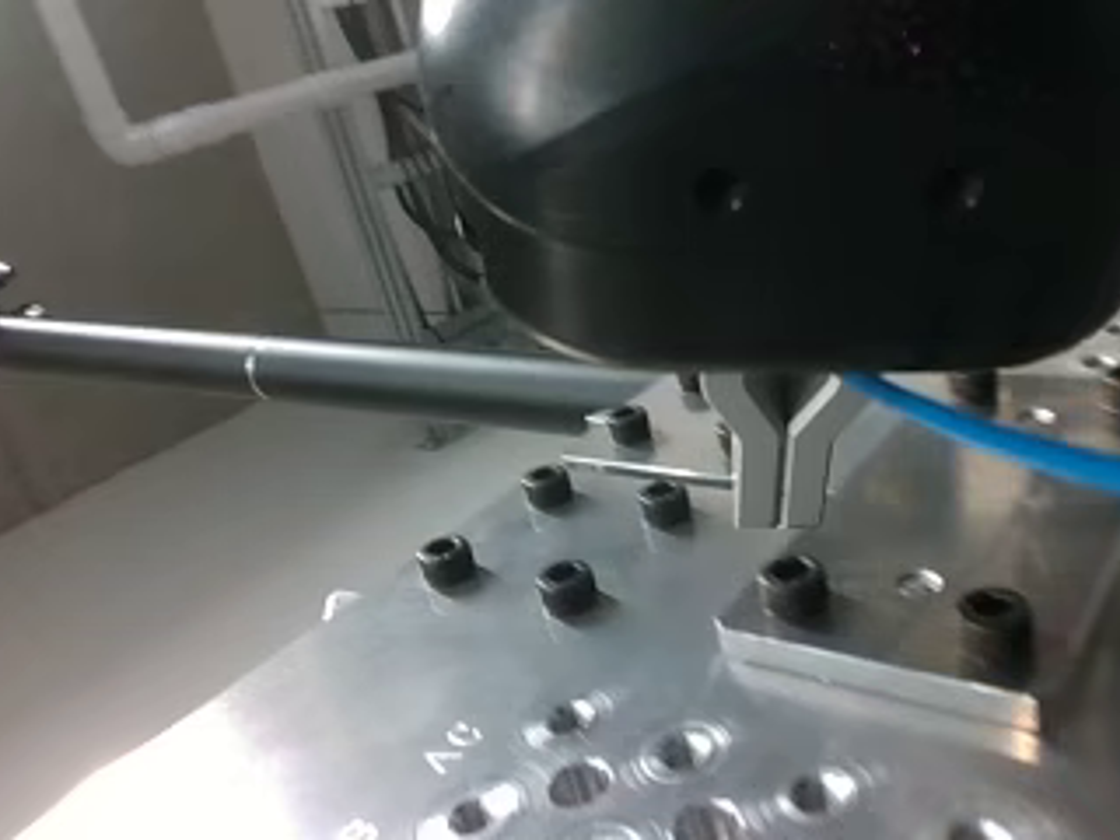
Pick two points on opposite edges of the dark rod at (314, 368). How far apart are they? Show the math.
Physical size ≈ 2.5 cm
Opposite edges: (311, 400), (317, 341)
Size in the image = √((317 − 311)² + (400 − 341)²) = 59 px
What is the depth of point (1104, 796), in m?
0.123
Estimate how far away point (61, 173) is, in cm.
211.9
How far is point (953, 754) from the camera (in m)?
0.133
